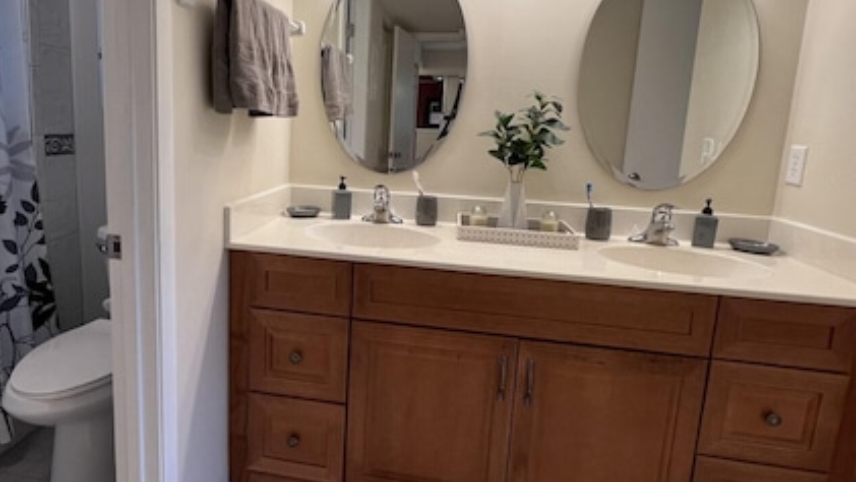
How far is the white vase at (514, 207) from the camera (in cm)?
186.5
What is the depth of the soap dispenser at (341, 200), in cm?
201.4
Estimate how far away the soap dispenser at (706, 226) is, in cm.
179.0
